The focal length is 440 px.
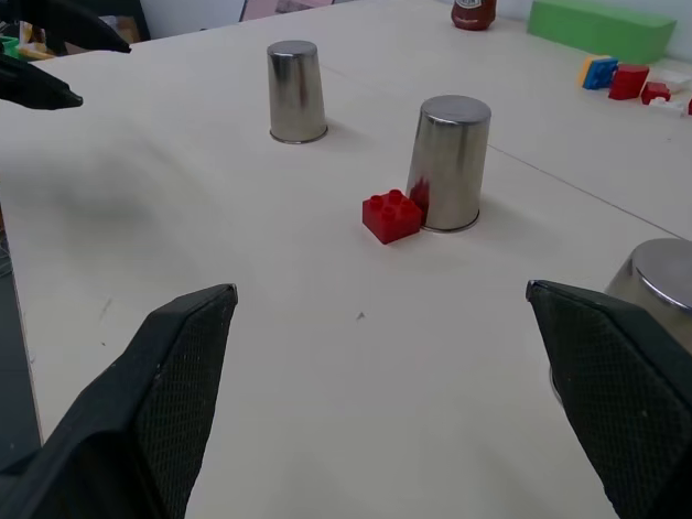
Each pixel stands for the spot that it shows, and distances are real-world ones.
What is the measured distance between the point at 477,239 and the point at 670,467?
0.806 ft

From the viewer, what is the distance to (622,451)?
0.07 metres

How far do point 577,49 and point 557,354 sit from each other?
0.68 metres

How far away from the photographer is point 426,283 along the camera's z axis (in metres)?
0.27

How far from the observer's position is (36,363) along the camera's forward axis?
223 millimetres

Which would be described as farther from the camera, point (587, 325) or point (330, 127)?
point (330, 127)

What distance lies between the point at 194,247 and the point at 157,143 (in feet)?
0.56

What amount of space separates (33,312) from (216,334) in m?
0.22

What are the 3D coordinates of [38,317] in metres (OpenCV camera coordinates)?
(-0.177, 0.034, 0.245)

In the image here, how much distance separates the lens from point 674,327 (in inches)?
6.18

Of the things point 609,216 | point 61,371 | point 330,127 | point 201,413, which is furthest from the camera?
point 330,127

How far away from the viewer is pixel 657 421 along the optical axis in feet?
0.20

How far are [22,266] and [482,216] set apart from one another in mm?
315

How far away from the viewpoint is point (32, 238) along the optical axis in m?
0.30

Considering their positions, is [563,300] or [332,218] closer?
[563,300]

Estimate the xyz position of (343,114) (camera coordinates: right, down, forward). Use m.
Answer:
(-0.003, -0.152, 0.454)

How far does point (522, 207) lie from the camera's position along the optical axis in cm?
32.5

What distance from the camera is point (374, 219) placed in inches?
11.67

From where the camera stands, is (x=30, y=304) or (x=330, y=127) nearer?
(x=30, y=304)

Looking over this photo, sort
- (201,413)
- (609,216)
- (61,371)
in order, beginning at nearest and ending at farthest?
(201,413), (61,371), (609,216)

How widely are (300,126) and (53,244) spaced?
0.22m

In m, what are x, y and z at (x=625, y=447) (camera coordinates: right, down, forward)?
(0.044, 0.030, 0.069)

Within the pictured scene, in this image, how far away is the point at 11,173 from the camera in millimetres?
365
